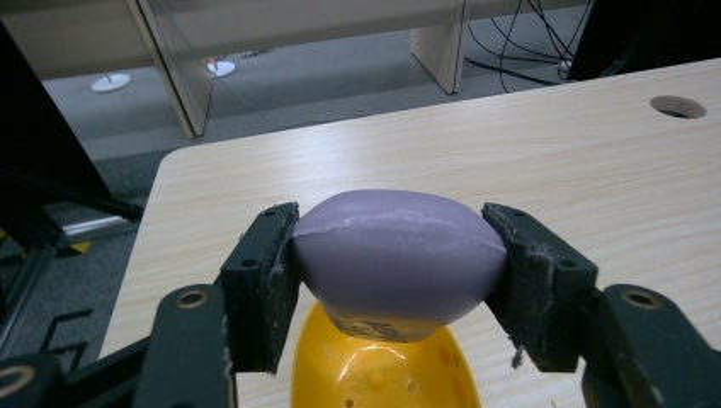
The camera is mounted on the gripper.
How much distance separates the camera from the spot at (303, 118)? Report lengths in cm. 164.3
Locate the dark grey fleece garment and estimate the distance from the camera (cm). not in the image
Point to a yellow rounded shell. (374, 371)
